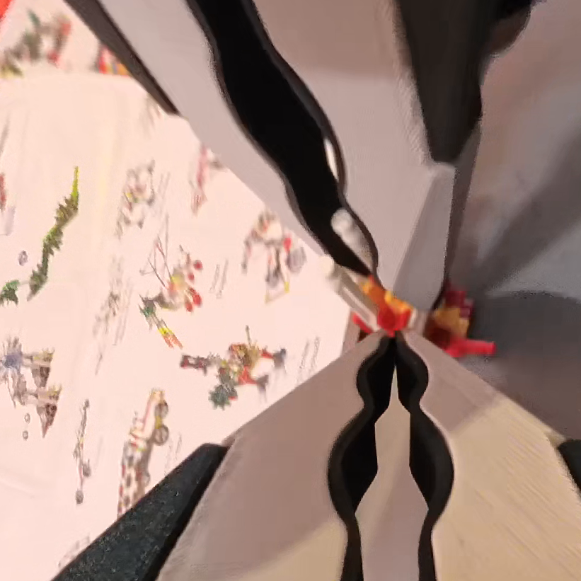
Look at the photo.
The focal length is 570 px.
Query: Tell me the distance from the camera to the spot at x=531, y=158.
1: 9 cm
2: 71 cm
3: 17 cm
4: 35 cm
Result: 3: 17 cm
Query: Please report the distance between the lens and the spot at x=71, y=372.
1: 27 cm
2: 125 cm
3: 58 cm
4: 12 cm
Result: 1: 27 cm
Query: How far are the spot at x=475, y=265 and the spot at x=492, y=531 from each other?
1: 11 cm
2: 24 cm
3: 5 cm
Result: 1: 11 cm
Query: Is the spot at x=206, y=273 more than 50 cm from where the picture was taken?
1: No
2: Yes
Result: 1: No
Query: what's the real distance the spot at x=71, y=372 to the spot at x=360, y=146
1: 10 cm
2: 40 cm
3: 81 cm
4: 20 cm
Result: 4: 20 cm
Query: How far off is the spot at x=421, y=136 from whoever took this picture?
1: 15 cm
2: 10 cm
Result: 2: 10 cm
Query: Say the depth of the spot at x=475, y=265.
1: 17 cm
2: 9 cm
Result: 1: 17 cm
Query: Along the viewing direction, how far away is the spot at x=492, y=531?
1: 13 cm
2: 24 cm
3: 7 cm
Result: 3: 7 cm
